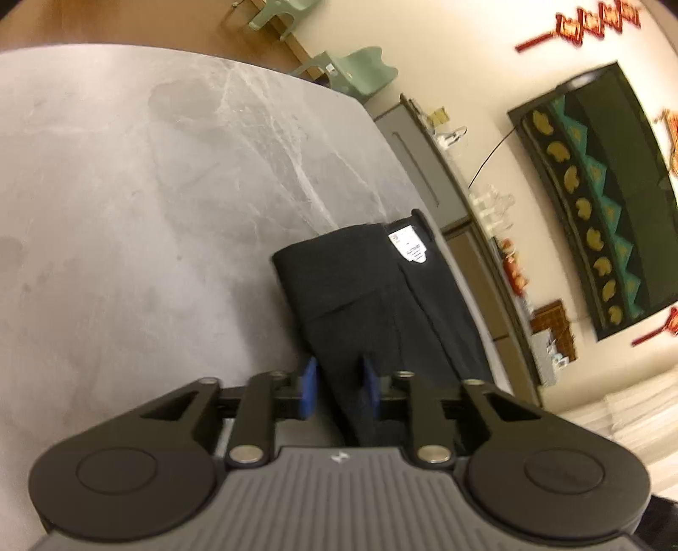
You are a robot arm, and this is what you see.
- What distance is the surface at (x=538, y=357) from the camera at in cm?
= 133.4
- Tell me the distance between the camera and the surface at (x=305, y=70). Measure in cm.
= 133.0
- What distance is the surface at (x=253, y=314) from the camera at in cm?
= 14.8
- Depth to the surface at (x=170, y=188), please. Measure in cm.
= 13.0
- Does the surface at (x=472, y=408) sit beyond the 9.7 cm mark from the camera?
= nope
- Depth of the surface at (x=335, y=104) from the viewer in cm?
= 36.2
